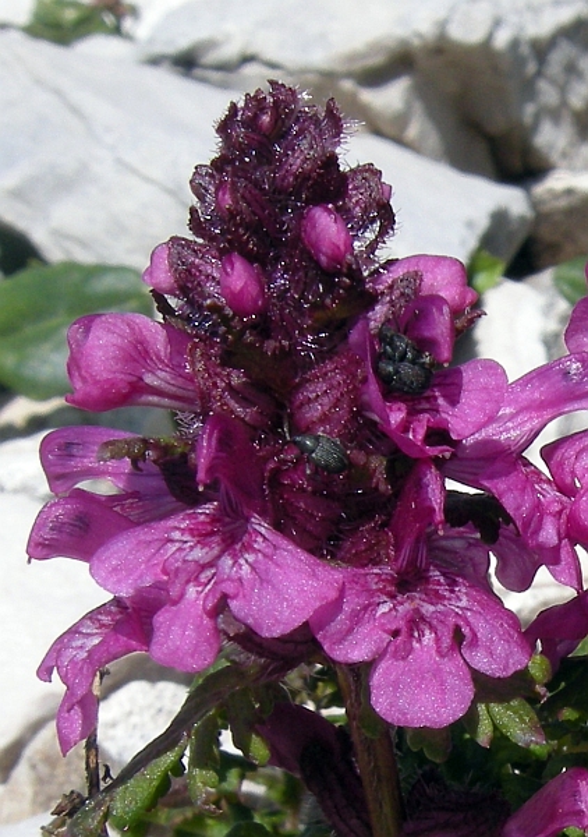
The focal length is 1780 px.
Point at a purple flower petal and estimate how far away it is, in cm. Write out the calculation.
Position in the image: (216, 576)
Endpoints: (91, 565), (336, 587)
Span in the image = sqrt((336 - 91)^2 + (587 - 565)^2) = 246 px
Actual span: about 1.1 cm
Depth = focal length * actual span / span in the image = 1780 * 1.1 / 246 = 8.0 cm
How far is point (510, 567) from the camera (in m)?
0.089
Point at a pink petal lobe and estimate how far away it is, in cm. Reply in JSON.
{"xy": [128, 363], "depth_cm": 8.4}
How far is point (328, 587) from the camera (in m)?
0.077
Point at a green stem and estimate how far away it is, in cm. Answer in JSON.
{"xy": [372, 753], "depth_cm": 8.9}
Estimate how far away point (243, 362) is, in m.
0.082
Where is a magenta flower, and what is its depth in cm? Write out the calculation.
Position in the image: (420, 620)
Endpoints: (414, 469), (439, 726)
Span in the image = sqrt((439 - 414)^2 + (726 - 469)^2) = 258 px
Actual span: about 1.1 cm
Depth = focal length * actual span / span in the image = 1780 * 1.1 / 258 = 7.6 cm
